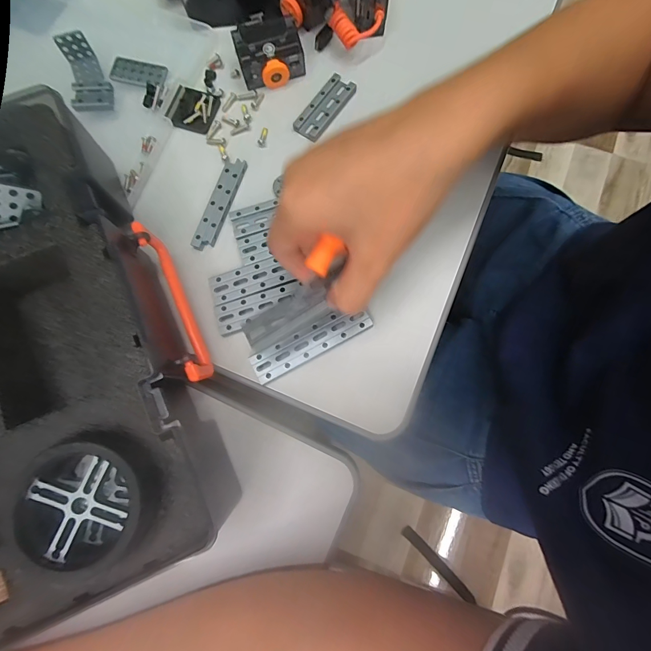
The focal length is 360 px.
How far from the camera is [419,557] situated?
30.98 inches

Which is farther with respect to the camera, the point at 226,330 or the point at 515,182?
the point at 515,182

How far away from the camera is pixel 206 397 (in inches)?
10.70

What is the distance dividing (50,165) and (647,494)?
0.401 metres

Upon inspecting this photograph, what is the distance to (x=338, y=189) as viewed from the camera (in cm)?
17.4

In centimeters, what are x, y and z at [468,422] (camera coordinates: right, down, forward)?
(16.1, 10.9, 40.3)

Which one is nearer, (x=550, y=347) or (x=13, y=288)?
(x=13, y=288)

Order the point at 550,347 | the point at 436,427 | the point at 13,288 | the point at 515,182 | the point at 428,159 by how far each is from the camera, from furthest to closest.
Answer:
the point at 515,182
the point at 436,427
the point at 550,347
the point at 13,288
the point at 428,159

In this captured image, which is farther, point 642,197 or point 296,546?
point 642,197

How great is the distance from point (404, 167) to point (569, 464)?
8.20 inches

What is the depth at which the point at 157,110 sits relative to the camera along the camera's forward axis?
1.051 feet

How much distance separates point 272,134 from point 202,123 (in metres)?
0.063

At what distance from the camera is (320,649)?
0.611 feet

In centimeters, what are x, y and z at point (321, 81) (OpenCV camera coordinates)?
(-0.3, -22.3, 32.7)

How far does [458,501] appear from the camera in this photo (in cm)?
43.0

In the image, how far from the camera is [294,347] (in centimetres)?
27.1

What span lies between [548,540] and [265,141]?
348 mm

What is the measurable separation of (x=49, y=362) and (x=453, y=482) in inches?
16.03

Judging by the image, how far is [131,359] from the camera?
0.688 ft

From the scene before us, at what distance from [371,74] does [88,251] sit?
0.282 meters

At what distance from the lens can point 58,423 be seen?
0.201 meters

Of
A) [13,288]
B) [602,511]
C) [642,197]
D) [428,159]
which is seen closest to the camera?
[428,159]

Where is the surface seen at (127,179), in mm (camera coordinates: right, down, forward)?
(-169, -125, 305)
